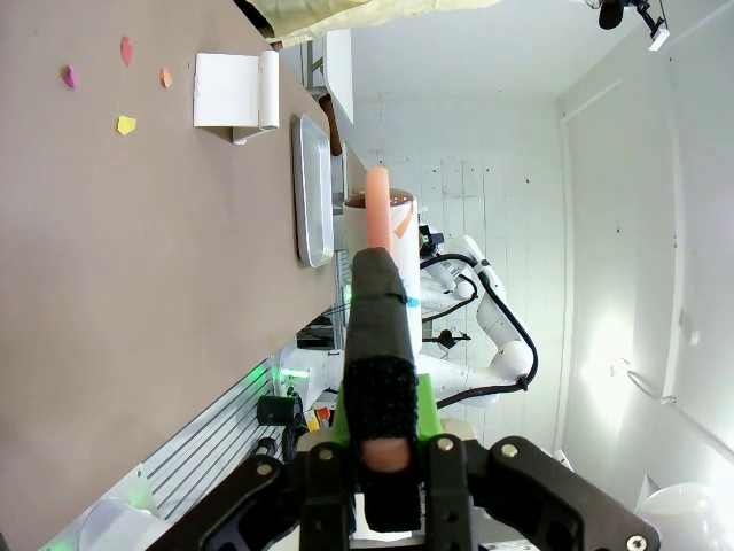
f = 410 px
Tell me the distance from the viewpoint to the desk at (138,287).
Approximately 36 cm
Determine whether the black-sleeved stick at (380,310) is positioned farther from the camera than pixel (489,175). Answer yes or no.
No
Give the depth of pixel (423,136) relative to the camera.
Approximately 419 cm
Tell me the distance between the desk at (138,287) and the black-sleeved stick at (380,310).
Approximately 33 cm
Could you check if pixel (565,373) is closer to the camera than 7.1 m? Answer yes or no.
Yes
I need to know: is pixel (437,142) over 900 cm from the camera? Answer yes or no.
No
